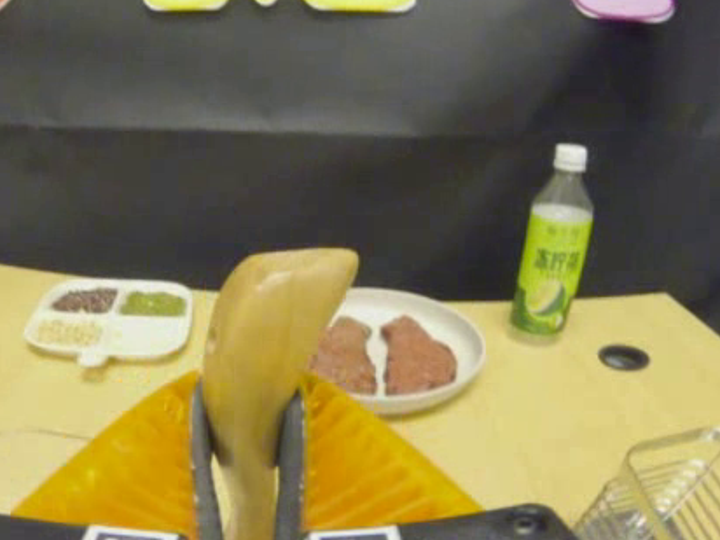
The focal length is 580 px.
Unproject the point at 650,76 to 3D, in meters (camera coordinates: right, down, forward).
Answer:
(0.415, -0.263, 0.652)

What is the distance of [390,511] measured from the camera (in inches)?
3.46

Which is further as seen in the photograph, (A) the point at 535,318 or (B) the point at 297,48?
(B) the point at 297,48

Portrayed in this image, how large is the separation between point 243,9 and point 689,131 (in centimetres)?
64.8

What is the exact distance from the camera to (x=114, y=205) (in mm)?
666

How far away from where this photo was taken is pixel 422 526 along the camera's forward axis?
0.254 feet

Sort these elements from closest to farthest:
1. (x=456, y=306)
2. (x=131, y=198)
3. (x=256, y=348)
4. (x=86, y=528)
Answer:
(x=86, y=528) → (x=256, y=348) → (x=456, y=306) → (x=131, y=198)

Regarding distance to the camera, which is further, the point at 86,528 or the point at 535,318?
the point at 535,318

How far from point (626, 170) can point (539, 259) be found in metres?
0.320

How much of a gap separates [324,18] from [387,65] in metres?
0.101

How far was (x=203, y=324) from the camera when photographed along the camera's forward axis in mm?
527

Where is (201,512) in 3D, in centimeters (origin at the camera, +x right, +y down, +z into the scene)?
(-2.3, 4.8, 8.4)

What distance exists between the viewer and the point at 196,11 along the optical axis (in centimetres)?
59.1

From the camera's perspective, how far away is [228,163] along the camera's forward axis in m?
0.663

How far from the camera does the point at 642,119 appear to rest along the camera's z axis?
677 millimetres

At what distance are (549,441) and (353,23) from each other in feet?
1.807

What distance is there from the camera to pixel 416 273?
0.746 meters
